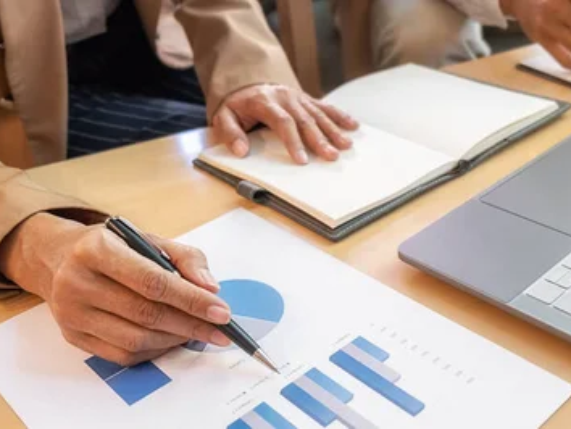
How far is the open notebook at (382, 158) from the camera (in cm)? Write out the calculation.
Endpoints: (195, 165), (567, 104)
Real size ≈ 39.6 cm
Size in the image = √((567 − 195)² + (165 − 104)²) = 377 px
Focal length ≈ 740 px
Depth = focal length × real size ÷ size in the image = 740 × 39.6 ÷ 377 = 77.7 cm
